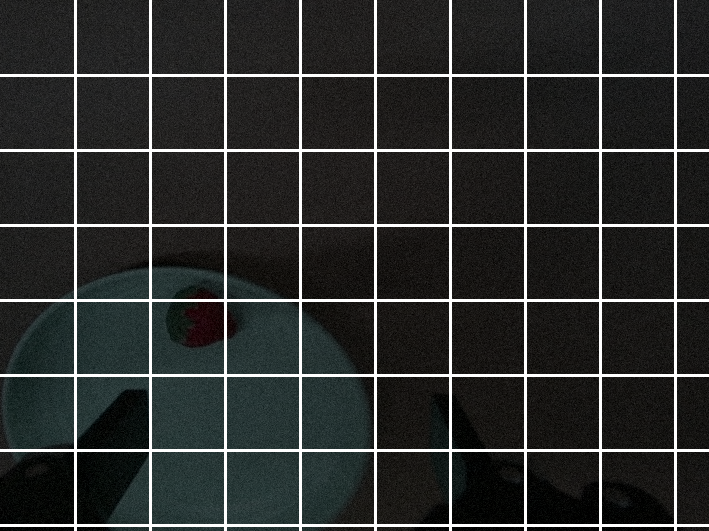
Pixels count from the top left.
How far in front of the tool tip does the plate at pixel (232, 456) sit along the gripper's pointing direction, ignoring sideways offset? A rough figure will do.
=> About 12 centimeters.
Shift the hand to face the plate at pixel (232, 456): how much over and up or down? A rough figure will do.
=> Left by 4 centimeters, down by 8 centimeters.
